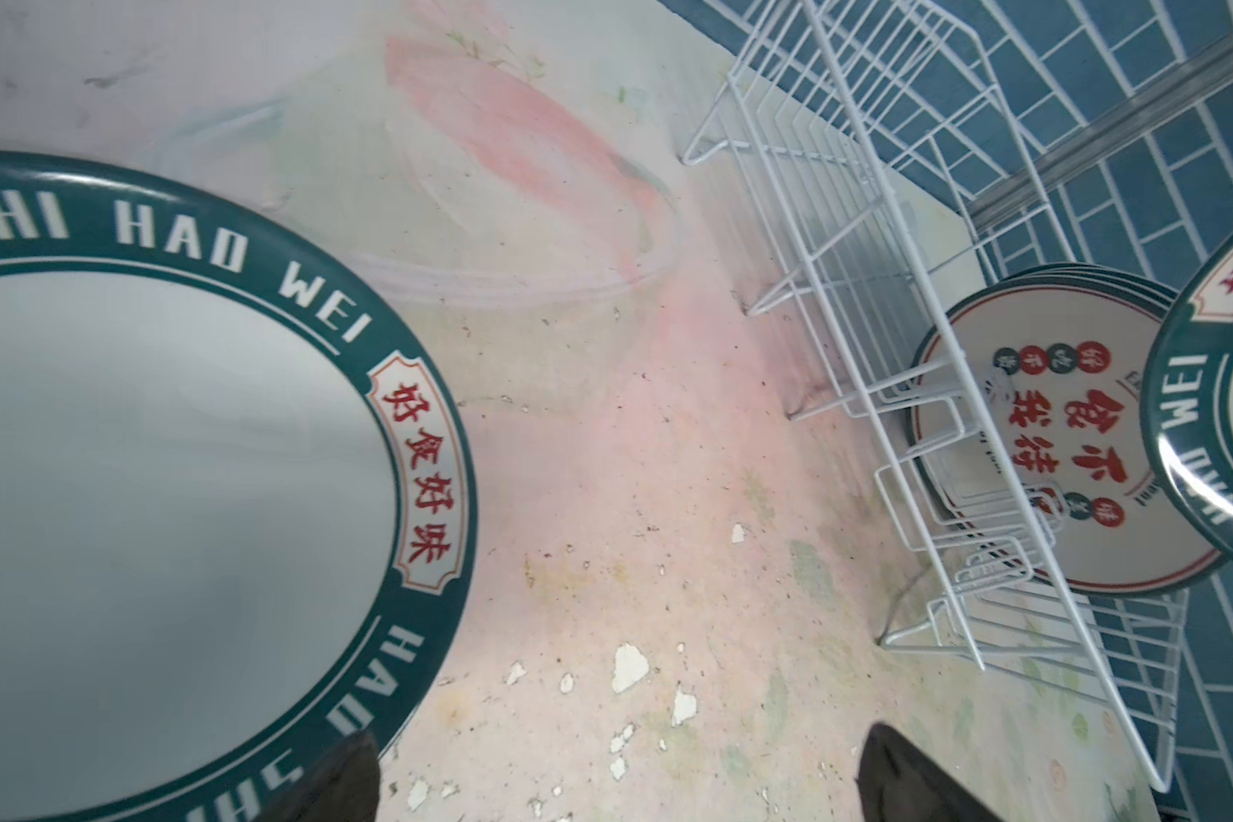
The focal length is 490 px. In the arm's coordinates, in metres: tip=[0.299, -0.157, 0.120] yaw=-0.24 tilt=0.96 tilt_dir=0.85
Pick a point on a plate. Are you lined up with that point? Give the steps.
Plate: pixel (205, 499)
Where the gripper would land, going straight down: (446, 708)
Gap right in the picture ≈ -0.081 m
Gap up in the picture ≈ 0.057 m
Picture right, in the arm's axes = (cos(yaw), sin(yaw)) = (cos(-0.24), sin(-0.24)) = (0.971, -0.238)
Picture up, in the arm's axes = (-sin(yaw), cos(yaw)) = (0.238, 0.971)
Move = gap right × picture right + gap up × picture up = -0.081 × (0.971, -0.238) + 0.057 × (0.238, 0.971) = (-0.065, 0.075) m
New position = tip + move = (0.299, -0.157) + (-0.065, 0.075) = (0.234, -0.082) m
Length of the move = √((-0.065)² + 0.075²) = 0.099 m
Lined up (within 0.02 m)? 0.099 ≥ 0.02, so no
